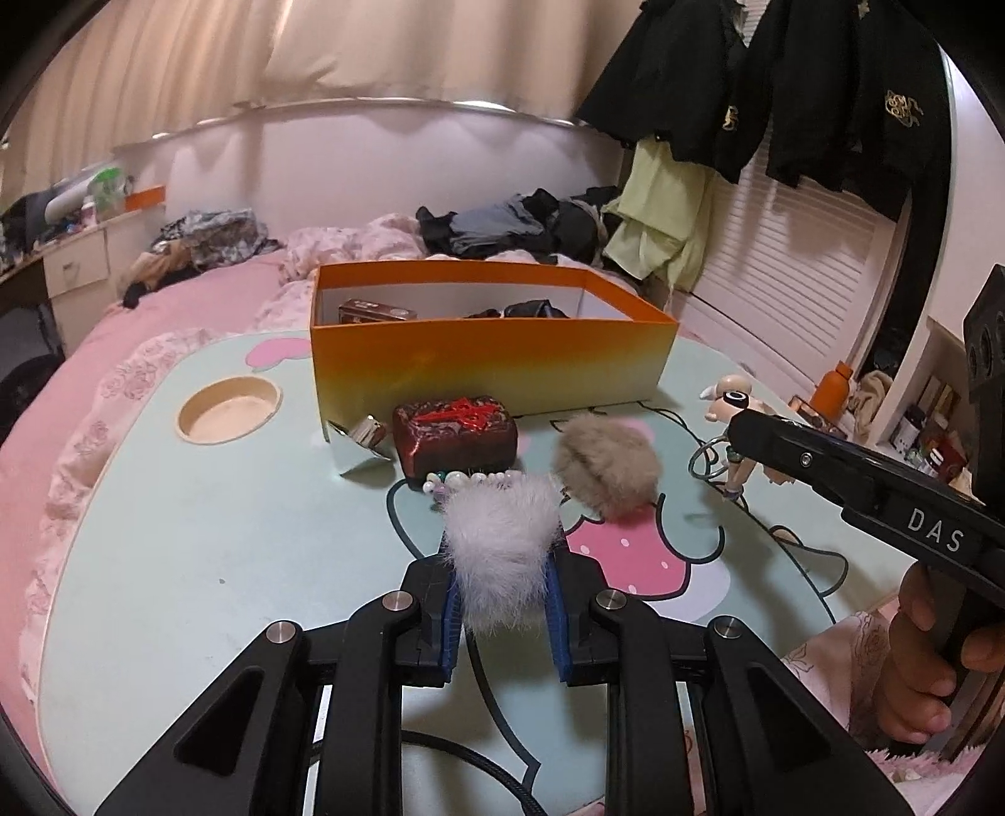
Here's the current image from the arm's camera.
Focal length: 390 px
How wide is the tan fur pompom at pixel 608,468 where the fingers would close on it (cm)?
Approximately 5.5 cm.

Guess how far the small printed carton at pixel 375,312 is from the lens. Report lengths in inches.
I'd say 9.5 in.

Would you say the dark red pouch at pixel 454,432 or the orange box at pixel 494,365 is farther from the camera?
Farther: the orange box

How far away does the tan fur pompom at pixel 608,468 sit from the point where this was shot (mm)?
Roughly 172 mm from the viewpoint.

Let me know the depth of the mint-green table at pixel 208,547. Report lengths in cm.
The depth is 12.8 cm.

